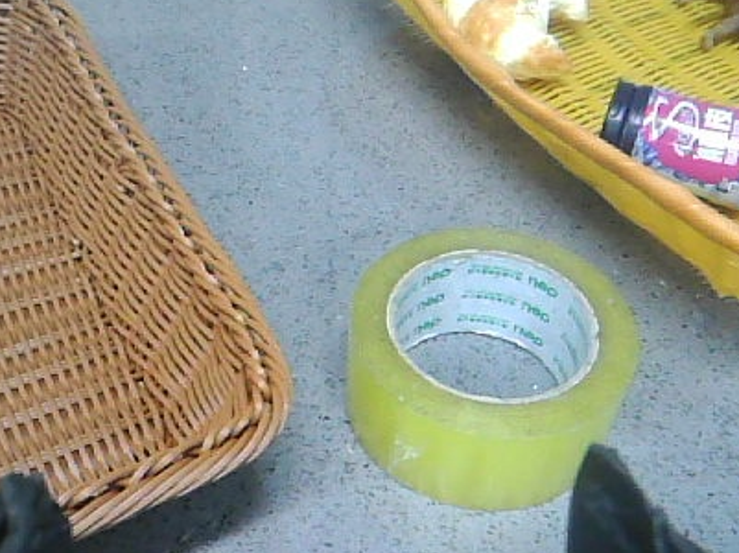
Side to side, the width of the tape is about 103 millimeters.
